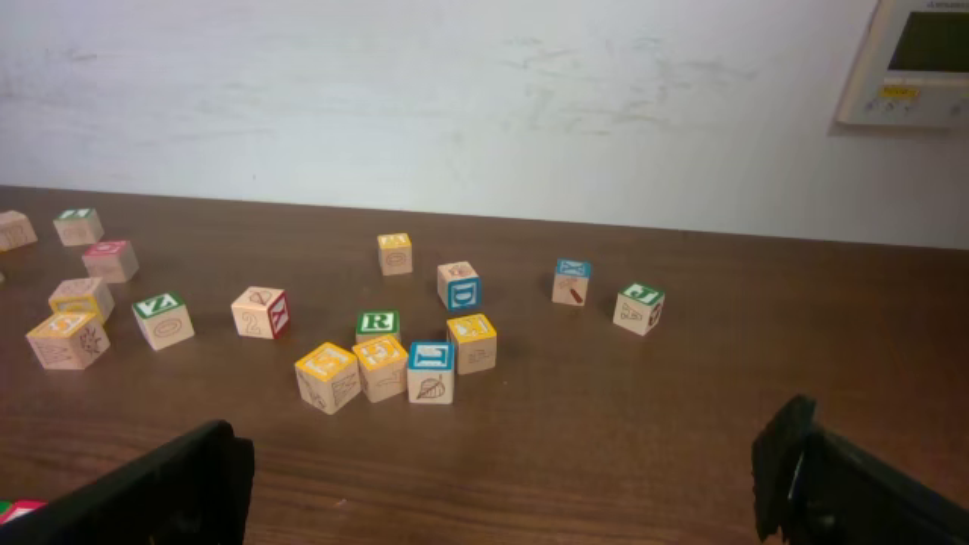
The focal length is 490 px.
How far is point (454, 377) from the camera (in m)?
0.365
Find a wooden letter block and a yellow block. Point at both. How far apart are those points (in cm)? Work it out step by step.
Wooden letter block: pixel (261, 308), depth ≈ 38.7 cm
Yellow block: pixel (473, 327), depth ≈ 36.9 cm
Difference across the image ≈ 16.8 cm
Depth difference = 38.7 - 36.9 = 1.8 cm
Distance = √(difference across the image² + depth difference²) = √(16.8² + 1.8²) = 16.9 cm
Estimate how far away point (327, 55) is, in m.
0.556
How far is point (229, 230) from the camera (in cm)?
57.8
